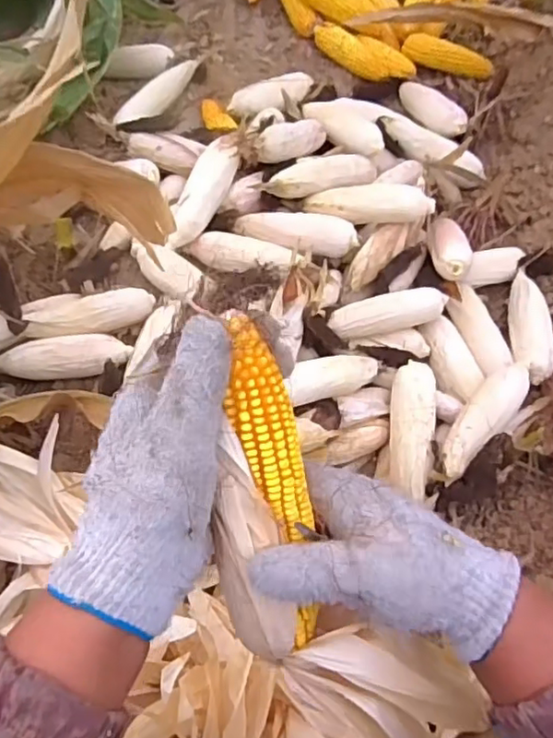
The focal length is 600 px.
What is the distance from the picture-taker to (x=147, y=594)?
269 millimetres

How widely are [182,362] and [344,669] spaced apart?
0.197m

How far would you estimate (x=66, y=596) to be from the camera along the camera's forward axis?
0.256m

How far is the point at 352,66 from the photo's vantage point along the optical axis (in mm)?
1338

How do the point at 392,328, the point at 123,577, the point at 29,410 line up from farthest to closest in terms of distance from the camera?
1. the point at 392,328
2. the point at 29,410
3. the point at 123,577

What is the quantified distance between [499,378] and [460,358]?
90 millimetres

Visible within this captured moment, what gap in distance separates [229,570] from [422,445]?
56.4 cm

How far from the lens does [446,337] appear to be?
971mm

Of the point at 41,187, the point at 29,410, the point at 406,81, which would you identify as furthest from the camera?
the point at 406,81

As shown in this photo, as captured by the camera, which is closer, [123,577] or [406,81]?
[123,577]

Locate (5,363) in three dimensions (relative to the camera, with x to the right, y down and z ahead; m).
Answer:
(-0.409, -0.005, 0.879)

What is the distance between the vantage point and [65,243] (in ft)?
3.083

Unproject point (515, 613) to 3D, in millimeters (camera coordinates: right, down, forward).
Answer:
(122, 126, 301)

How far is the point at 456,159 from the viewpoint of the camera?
3.579 feet

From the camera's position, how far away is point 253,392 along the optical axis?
0.290m

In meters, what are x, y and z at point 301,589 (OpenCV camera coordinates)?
(0.012, 0.109, 0.286)

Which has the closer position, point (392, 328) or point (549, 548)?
point (549, 548)

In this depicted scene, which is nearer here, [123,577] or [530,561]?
[123,577]

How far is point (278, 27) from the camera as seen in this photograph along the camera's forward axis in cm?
137.4

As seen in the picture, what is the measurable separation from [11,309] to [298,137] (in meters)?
0.552

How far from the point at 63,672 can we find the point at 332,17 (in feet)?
4.556

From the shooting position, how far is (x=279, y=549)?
297mm

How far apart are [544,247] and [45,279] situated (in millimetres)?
823
